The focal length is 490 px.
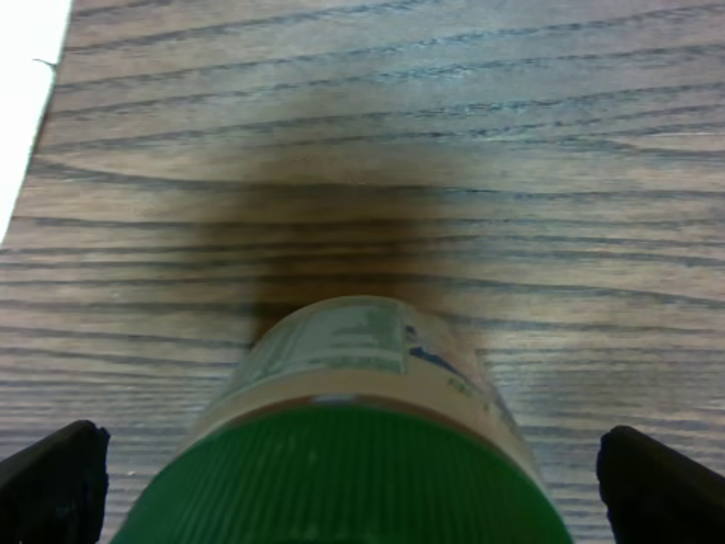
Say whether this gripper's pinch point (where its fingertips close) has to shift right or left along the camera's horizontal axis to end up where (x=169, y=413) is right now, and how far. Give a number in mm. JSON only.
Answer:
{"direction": "left", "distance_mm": 52}

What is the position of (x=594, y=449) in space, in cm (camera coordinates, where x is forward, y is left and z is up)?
(12.9, -6.2, -4.7)

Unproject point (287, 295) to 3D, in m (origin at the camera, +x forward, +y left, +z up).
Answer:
(0.124, 0.019, -0.006)

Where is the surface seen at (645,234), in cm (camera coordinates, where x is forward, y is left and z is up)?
(11.8, -6.9, 0.9)

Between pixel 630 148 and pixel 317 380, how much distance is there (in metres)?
0.092

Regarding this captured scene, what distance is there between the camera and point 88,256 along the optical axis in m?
0.124

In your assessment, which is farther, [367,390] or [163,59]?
[163,59]

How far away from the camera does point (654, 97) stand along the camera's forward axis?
4.41 inches

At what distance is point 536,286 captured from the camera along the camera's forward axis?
12.1 centimetres

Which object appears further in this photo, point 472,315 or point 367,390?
point 472,315

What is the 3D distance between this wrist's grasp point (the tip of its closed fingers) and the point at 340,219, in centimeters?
5.4

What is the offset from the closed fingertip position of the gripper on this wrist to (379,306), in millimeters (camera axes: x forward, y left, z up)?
(21, -4, 26)

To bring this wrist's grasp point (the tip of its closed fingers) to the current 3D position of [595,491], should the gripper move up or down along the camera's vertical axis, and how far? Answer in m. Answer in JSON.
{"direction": "down", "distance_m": 0.025}

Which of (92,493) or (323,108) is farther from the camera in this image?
(323,108)

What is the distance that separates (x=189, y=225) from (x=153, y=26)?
0.047 metres

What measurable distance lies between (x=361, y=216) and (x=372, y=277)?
0.015 m

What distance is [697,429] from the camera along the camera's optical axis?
127 millimetres

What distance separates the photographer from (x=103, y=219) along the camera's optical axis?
4.81 inches

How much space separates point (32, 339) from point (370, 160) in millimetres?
100

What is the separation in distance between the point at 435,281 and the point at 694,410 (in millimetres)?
76

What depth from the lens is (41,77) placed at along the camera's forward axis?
0.371 feet

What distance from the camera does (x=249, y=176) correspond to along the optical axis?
0.390 ft

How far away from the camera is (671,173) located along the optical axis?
11.5 cm

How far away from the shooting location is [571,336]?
0.405 ft

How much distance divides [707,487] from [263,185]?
0.337ft
